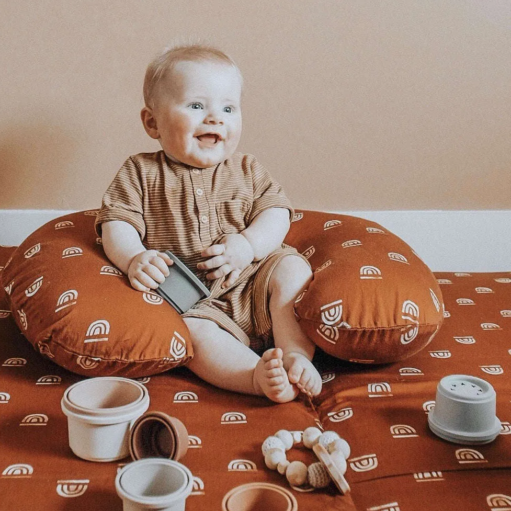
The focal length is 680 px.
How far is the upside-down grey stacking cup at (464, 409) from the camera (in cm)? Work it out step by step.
Opposite edges: (427, 421), (500, 421)
Actual size ≈ 10.2 cm
Apparent size = 500 - 427 = 73 px
Distance from the camera = focal length × actual size / apparent size = 680 × 10.2 / 73 = 95.0 cm
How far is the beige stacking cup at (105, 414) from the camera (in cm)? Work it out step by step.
Opposite edges: (61, 406), (149, 406)
Actual size ≈ 11.8 cm
Apparent size = 149 - 61 = 88 px
Distance from the camera = focal length × actual size / apparent size = 680 × 11.8 / 88 = 91.2 cm
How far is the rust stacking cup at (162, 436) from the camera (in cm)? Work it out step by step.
Opposite edges: (129, 438), (188, 438)
Actual size ≈ 7.9 cm
Apparent size = 188 - 129 = 59 px
Distance from the camera = focal length × actual size / apparent size = 680 × 7.9 / 59 = 91.1 cm
